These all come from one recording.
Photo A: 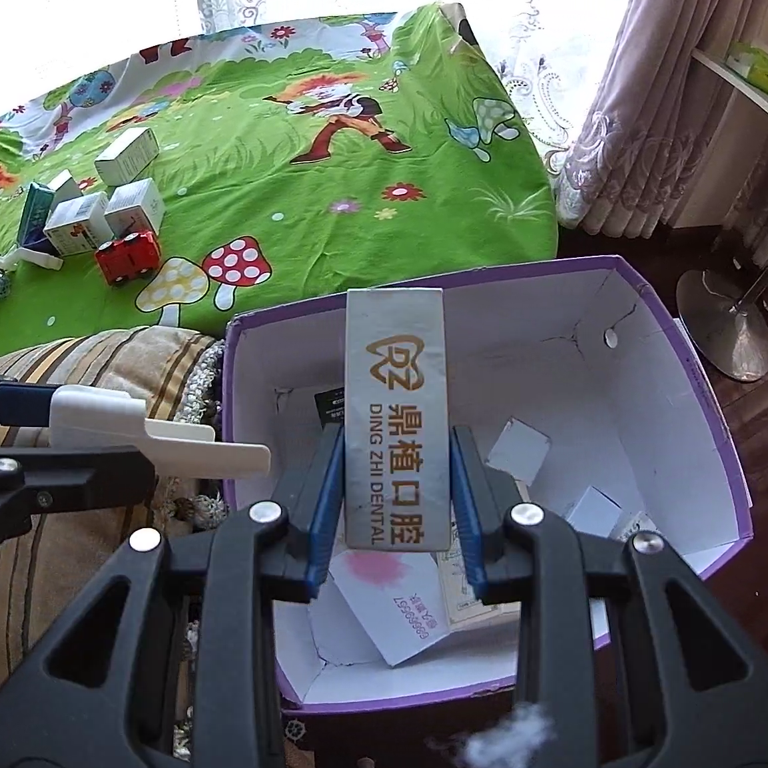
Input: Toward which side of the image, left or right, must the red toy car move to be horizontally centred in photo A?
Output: Right.
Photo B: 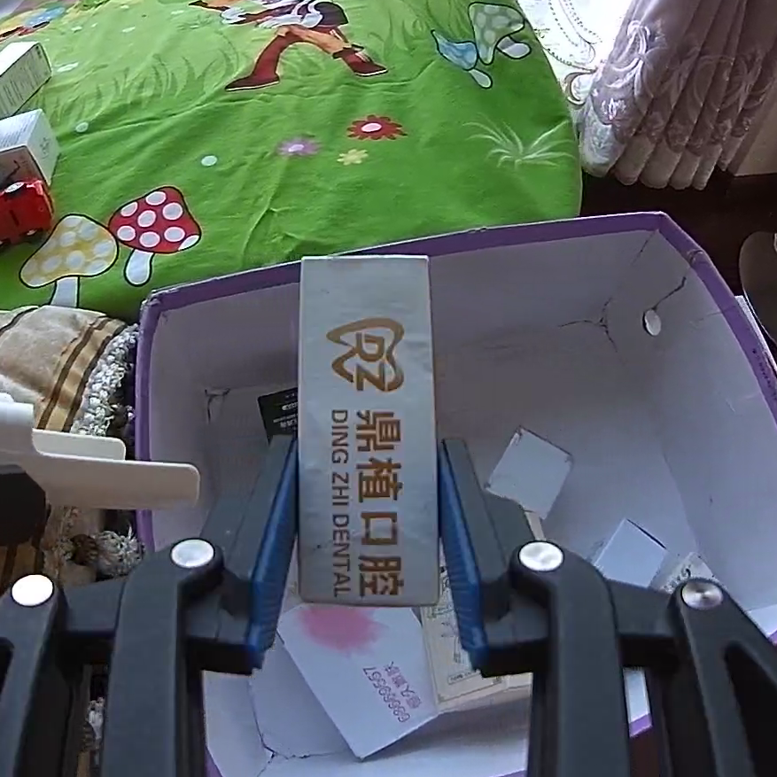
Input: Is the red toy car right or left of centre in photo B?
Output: Left.
